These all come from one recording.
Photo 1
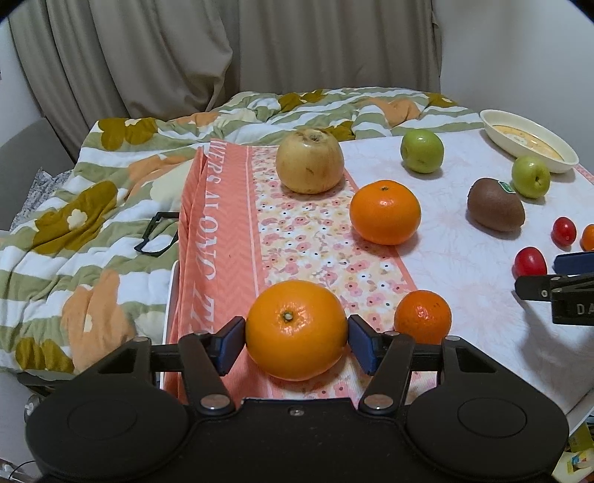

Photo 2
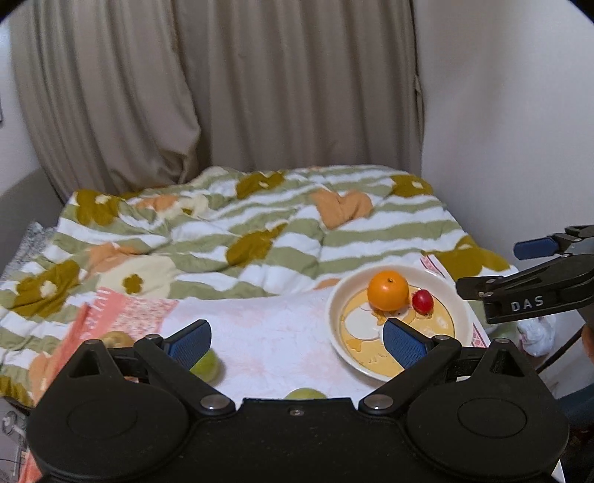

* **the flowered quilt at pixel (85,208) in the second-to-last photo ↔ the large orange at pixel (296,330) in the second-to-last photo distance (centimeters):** 85.0
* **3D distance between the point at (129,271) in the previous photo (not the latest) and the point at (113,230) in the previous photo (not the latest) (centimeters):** 19.3
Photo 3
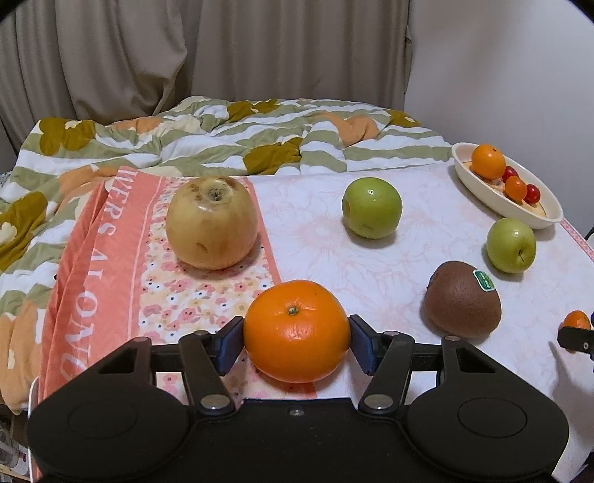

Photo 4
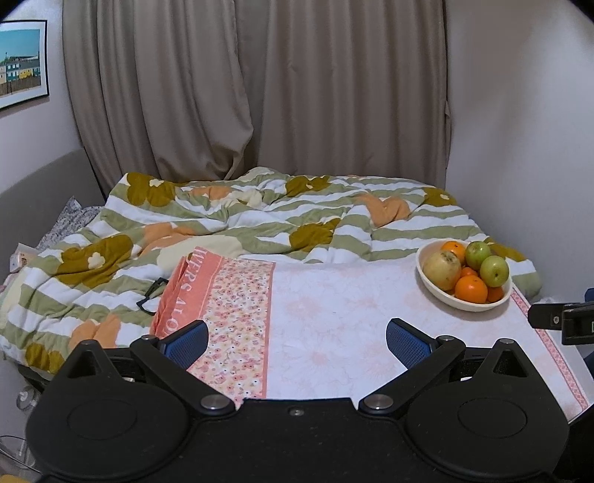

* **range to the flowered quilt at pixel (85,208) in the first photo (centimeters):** 65.4
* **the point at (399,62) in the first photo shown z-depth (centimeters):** 120.6
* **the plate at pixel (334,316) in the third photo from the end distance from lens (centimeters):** 36.3
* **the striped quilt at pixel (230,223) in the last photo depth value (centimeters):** 104.9
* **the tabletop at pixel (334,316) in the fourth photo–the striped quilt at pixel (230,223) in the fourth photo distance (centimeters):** 73.9
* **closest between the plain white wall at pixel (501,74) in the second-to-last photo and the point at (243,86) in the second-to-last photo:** plain white wall at pixel (501,74) in the second-to-last photo
